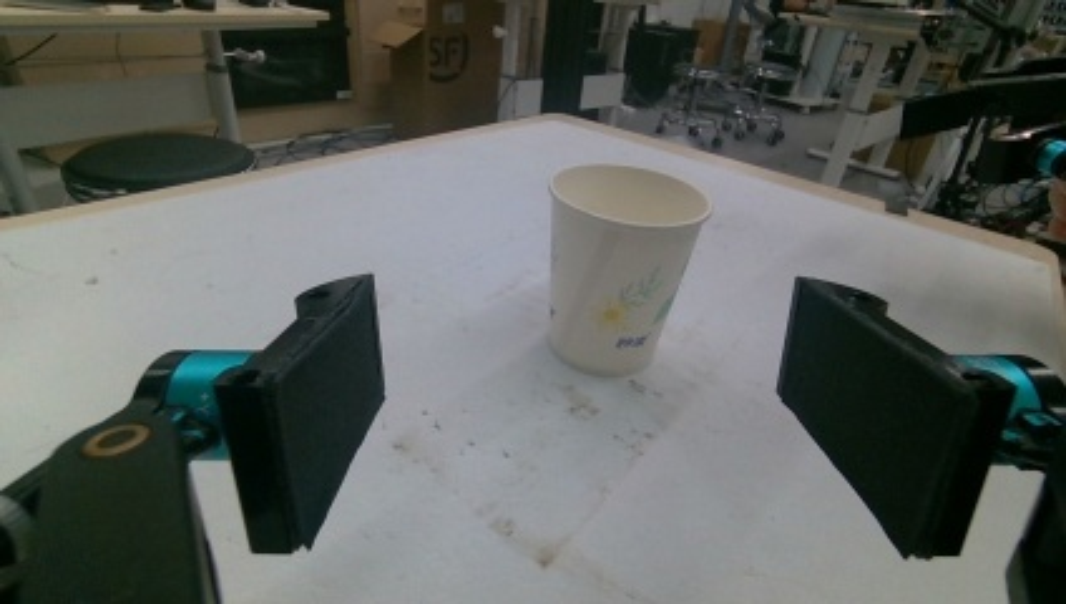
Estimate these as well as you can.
The cup — depth?
a: 151 millimetres b: 259 millimetres
=> b
length the cup please
a: 67 millimetres b: 96 millimetres c: 47 millimetres d: 139 millimetres
=> b
What width must the gripper clear to close on the cup?
a: 55 millimetres b: 91 millimetres c: 20 millimetres d: 33 millimetres
=> a
